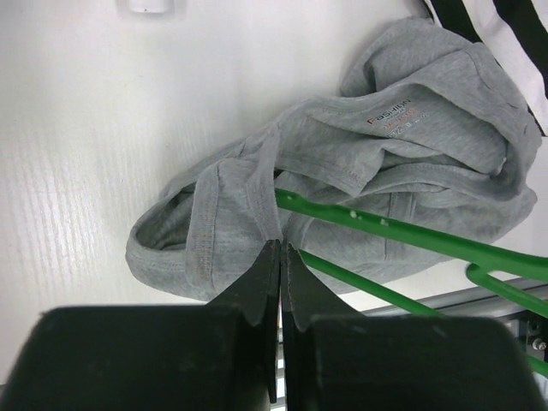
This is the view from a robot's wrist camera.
distance from camera to the surface at column 431, row 354 (cm): 3.1
proximity winner the surface at column 164, row 217 vs the surface at column 342, row 288: surface at column 164, row 217
camera-to-surface at column 211, row 105 distance (cm): 25.2
